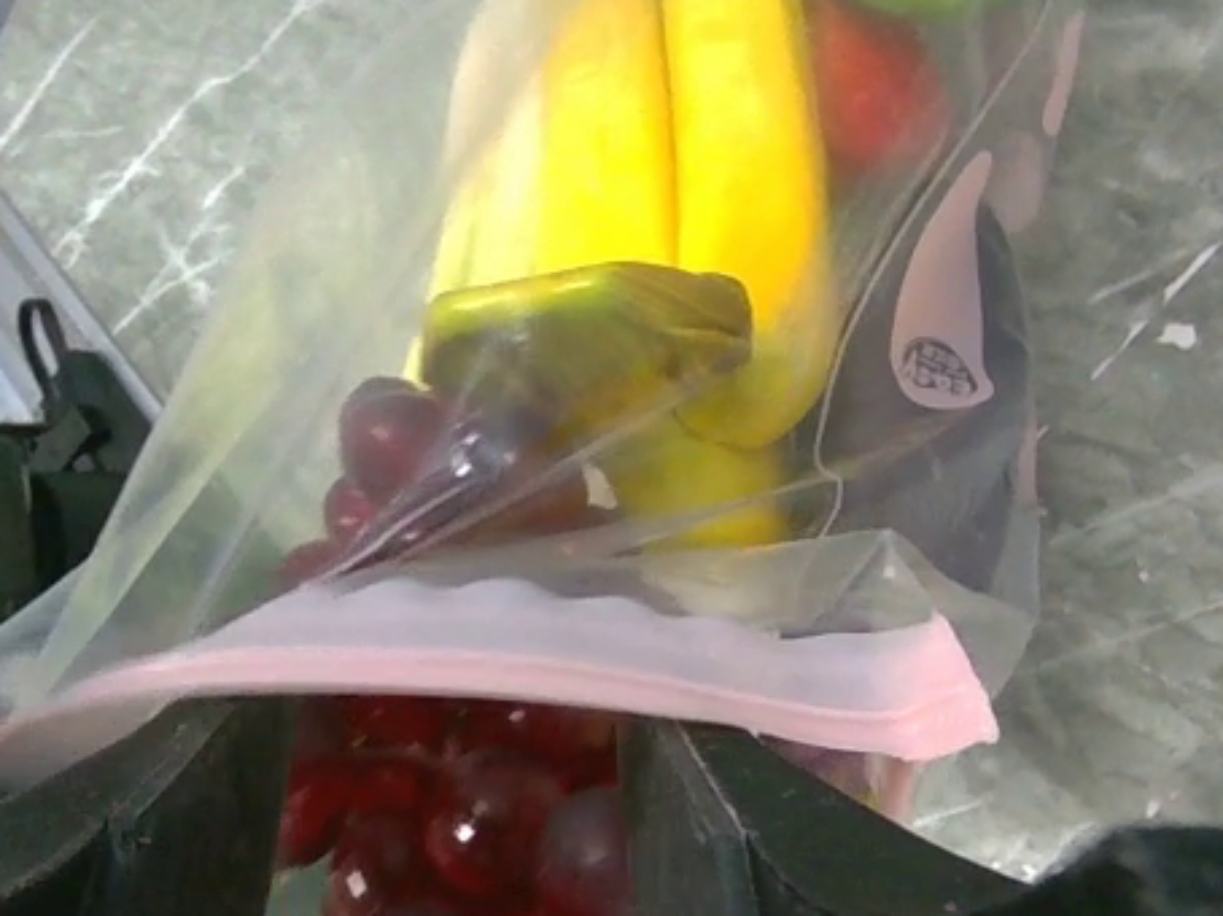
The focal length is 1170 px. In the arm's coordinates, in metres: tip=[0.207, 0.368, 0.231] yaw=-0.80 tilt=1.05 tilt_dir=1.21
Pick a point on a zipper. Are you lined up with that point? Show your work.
Zipper: at (499, 664)
Where the gripper would land if lowered straight down: (946, 615)
Gap right in the picture ≈ 0.025 m (as if seen from straight overhead; perspective puts the point's pixel left of the landing spot)
Gap up in the picture ≈ 0.003 m
Picture right, in the arm's axes = (cos(yaw), sin(yaw)) = (cos(-0.80), sin(-0.80)) = (0.697, -0.717)
Picture up, in the arm's axes = (-sin(yaw), cos(yaw)) = (0.717, 0.697)
Move = gap right × picture right + gap up × picture up = 0.025 × (0.697, -0.717) + 0.003 × (0.717, 0.697) = (0.020, -0.016) m
Target = tip + move = (0.207, 0.368) + (0.020, -0.016) = (0.227, 0.352) m
Length of the move = √(0.020² + (-0.016)²) = 0.026 m
Lined up (within 0.02 m)? 0.026 ≥ 0.02, so no
